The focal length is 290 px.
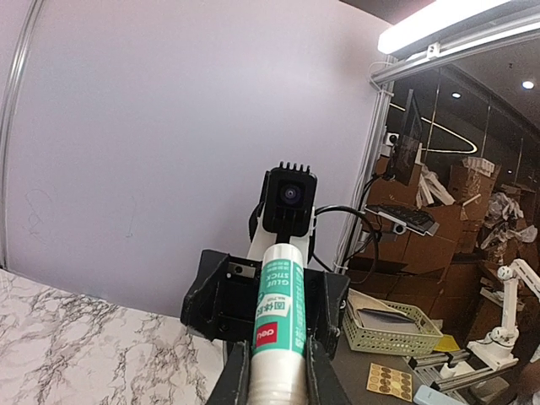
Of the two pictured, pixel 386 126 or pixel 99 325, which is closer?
pixel 99 325

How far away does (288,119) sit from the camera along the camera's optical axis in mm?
683

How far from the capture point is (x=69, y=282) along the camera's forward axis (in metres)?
0.657

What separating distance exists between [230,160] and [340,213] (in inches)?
12.69

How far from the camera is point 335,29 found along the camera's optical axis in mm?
651

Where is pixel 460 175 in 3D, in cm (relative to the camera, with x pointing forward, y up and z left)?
(244.5, 33.6, -186.1)

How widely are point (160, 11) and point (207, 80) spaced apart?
0.791 feet

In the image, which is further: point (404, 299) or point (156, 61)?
point (404, 299)

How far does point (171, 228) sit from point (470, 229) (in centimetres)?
282.0

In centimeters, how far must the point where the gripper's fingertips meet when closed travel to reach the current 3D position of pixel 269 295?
2.5

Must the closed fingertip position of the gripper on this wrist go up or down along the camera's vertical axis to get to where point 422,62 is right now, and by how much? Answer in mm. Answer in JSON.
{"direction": "up", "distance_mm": 346}

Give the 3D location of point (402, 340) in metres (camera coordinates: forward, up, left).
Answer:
(0.682, -0.368, -0.355)

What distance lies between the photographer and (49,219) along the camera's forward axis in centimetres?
61.9

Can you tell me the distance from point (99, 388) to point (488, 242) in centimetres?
335.6

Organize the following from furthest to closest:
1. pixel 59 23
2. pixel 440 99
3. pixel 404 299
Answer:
1. pixel 440 99
2. pixel 404 299
3. pixel 59 23

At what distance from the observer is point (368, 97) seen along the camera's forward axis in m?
0.704

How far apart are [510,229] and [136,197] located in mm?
3543

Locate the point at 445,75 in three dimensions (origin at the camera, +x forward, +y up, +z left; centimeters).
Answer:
(249.4, 144.5, -184.7)

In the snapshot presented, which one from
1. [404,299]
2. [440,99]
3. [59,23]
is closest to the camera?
[59,23]

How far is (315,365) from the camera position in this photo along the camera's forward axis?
0.077 m

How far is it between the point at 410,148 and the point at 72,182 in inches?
35.60

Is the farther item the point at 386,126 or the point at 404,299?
the point at 404,299

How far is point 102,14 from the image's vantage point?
0.540 meters

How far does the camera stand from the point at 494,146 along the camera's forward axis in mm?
2606

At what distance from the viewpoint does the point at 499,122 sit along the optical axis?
259.6 centimetres

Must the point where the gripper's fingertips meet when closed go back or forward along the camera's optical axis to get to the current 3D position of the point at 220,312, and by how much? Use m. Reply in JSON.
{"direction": "forward", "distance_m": 0.123}

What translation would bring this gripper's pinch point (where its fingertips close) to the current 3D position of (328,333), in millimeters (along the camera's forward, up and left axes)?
(44, -12, -27)
